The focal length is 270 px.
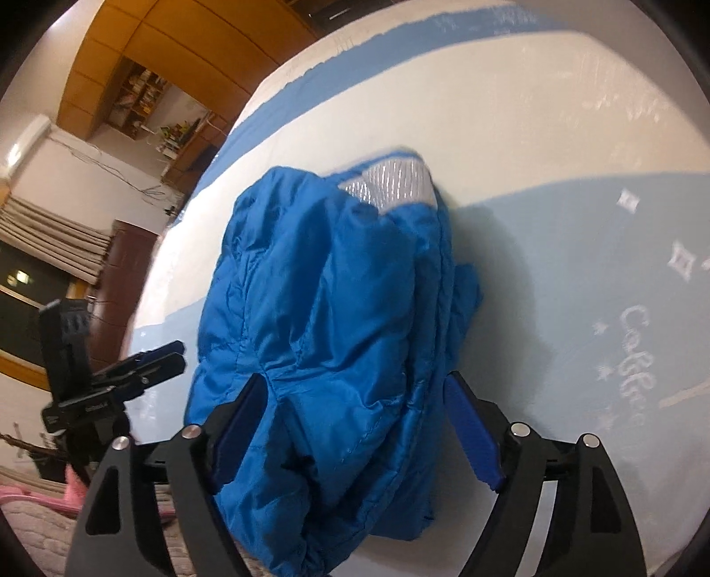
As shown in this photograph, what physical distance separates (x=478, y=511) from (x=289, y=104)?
2.527 ft

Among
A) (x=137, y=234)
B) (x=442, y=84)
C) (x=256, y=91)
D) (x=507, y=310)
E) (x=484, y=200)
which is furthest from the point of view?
(x=137, y=234)

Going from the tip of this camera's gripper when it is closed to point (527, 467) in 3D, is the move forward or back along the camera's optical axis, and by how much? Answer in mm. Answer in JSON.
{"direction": "back", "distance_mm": 75}

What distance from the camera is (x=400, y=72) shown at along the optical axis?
323mm

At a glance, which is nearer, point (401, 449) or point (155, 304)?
point (401, 449)

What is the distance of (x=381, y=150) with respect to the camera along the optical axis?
10.96 inches

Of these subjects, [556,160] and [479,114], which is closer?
[556,160]

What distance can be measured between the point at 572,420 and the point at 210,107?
2672 millimetres

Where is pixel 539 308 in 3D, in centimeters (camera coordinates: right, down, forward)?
(12.0, 0.5, 14.9)

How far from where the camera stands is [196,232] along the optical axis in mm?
555

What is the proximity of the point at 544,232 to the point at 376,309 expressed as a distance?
143mm

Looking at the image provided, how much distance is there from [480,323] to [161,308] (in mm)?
710

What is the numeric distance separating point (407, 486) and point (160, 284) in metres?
0.808

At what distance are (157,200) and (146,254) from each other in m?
0.669

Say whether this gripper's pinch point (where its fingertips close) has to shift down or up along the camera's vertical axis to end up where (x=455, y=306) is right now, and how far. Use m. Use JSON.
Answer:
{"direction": "up", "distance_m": 0.033}

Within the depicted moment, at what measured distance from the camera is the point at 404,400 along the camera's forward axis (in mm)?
123

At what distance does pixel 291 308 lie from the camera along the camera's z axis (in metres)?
0.148

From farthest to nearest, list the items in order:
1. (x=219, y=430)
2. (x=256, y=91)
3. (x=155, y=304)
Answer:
(x=256, y=91) → (x=155, y=304) → (x=219, y=430)

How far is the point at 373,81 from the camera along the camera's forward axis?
0.353 m

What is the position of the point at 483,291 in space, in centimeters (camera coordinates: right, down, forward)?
(8.9, -0.6, 17.5)

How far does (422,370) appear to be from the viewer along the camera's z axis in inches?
5.05

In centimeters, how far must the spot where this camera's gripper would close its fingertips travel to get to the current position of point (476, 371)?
8.5

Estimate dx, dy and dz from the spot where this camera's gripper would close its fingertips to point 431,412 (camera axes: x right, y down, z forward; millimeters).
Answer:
(40, 24, 5)

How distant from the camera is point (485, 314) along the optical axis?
0.170 meters

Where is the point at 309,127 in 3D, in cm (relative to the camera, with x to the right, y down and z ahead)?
(-7.9, -30.1, 40.1)

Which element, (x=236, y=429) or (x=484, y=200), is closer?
(x=236, y=429)

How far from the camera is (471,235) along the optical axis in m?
0.192
